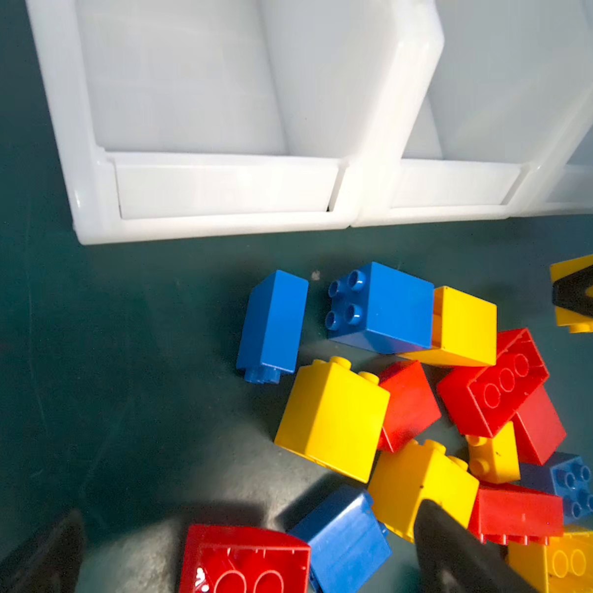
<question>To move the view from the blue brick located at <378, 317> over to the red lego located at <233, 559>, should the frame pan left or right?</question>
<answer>left</answer>
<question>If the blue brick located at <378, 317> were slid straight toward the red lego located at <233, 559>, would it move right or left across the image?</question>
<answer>left</answer>
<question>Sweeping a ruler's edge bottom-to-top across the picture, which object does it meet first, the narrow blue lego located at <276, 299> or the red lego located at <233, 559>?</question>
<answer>the red lego</answer>
